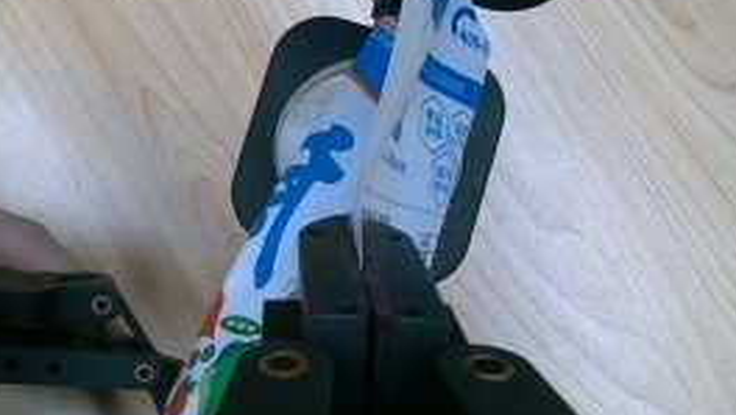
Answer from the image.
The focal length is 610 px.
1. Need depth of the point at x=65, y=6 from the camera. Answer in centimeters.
26.0 cm.
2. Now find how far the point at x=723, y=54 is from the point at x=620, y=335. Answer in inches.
5.3 in.
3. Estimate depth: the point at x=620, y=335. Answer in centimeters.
27.3 cm.
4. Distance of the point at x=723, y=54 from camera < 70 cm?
Yes.
